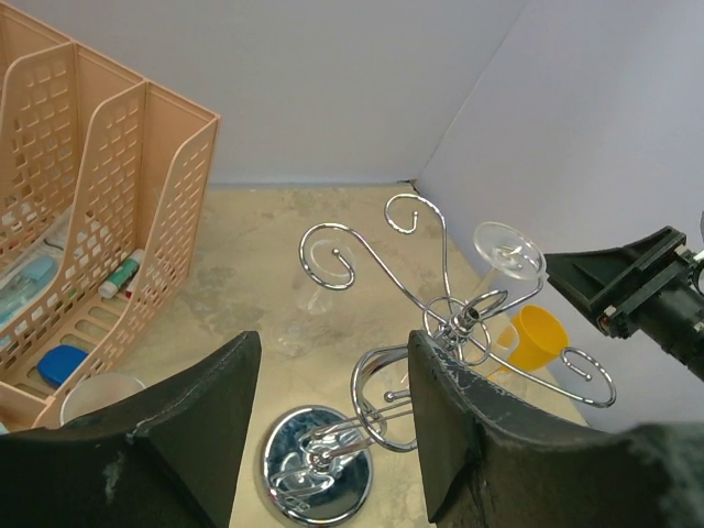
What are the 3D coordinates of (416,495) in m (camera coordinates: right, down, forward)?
(0.076, 0.294, 0.549)

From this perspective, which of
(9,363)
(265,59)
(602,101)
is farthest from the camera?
(602,101)

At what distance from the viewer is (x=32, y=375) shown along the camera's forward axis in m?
0.46

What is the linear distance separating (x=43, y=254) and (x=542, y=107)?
2.745 ft

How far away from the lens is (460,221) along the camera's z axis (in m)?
0.99

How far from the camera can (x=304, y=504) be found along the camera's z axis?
47.4cm

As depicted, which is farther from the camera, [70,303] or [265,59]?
[265,59]

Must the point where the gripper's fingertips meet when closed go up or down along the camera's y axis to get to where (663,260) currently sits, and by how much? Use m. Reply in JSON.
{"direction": "up", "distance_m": 0.031}

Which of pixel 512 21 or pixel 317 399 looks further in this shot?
pixel 512 21

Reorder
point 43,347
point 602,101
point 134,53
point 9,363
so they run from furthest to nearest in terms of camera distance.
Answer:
point 602,101 > point 134,53 > point 43,347 > point 9,363

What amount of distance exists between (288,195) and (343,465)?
1.685 feet

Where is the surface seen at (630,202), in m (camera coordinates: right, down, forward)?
(0.453, -0.107, 0.702)

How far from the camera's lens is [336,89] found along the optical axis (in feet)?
2.50

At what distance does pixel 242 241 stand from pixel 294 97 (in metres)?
0.26

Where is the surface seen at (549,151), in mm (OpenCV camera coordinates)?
(362, -220, 803)

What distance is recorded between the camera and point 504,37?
2.776ft

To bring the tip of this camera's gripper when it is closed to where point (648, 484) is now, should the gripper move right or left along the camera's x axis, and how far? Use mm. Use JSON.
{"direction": "right", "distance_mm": 32}

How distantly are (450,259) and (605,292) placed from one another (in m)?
0.53

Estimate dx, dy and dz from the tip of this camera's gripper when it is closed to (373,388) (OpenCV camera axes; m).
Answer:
(0.031, 0.153, 0.481)

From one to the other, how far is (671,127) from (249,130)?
0.68 meters

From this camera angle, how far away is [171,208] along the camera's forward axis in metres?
0.43

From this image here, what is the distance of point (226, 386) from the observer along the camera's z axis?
0.10 meters

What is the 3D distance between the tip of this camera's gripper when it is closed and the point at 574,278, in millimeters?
349

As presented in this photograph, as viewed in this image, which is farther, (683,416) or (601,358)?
(601,358)

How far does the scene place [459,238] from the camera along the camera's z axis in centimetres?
99.6

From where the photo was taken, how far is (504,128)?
2.863ft
